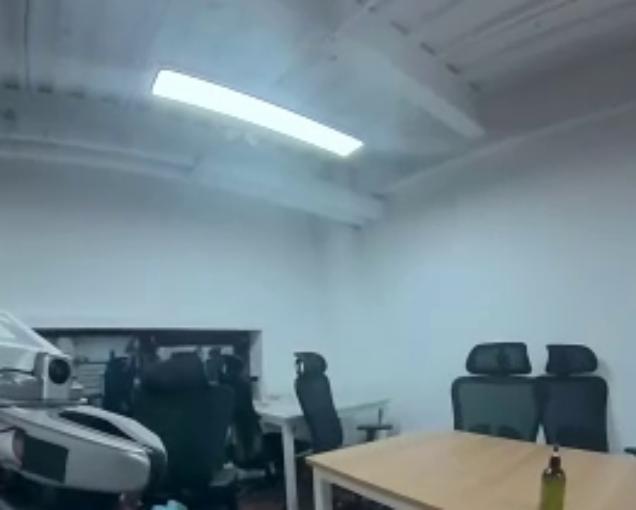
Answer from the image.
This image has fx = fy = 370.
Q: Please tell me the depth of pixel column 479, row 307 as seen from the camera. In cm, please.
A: 197.0 cm.
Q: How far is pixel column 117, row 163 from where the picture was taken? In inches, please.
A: 81.4 in.
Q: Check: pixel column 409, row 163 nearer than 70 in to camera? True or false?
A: False.
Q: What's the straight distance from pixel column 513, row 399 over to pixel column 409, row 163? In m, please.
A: 1.761 m.
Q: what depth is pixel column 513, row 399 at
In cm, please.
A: 128.6 cm.
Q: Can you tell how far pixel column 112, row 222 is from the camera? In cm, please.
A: 232.5 cm.
